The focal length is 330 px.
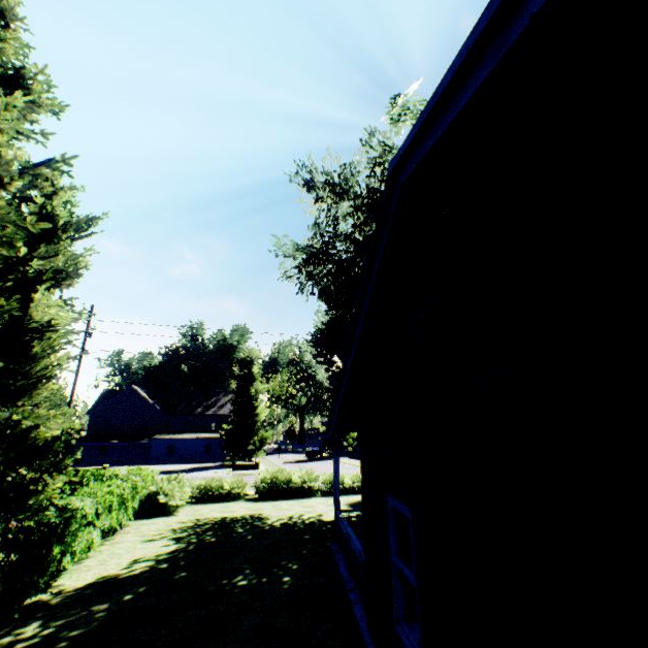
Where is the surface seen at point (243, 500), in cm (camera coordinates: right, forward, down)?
(-469, 1894, 1016)

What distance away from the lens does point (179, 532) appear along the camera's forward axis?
12762mm

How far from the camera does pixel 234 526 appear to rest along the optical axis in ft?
44.5

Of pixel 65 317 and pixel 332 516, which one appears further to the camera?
pixel 332 516

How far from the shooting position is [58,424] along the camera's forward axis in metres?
9.76

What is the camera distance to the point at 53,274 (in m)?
9.85

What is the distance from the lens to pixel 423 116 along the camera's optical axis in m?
2.21

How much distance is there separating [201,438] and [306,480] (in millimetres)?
33278

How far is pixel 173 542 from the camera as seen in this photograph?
1164 cm

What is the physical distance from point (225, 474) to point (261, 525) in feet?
67.6

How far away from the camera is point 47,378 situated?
9.40 m

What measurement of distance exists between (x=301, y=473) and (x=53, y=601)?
562 inches

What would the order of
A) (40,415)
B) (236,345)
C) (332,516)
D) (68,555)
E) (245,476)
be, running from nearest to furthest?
1. (68,555)
2. (40,415)
3. (332,516)
4. (245,476)
5. (236,345)

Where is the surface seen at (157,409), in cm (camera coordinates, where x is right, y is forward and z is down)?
(-2635, 5203, 1340)

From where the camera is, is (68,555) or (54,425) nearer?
(68,555)

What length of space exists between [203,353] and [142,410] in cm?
2410

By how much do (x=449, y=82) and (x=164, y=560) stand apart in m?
12.9

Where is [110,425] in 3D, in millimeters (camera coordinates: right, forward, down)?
(-32561, 50361, 15483)

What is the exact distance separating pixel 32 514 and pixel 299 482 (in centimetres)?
1440

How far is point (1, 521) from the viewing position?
24.6 feet

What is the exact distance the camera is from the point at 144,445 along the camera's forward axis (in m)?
50.4

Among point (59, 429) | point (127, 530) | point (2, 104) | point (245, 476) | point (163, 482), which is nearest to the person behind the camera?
point (2, 104)

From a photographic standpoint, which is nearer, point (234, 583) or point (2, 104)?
point (2, 104)
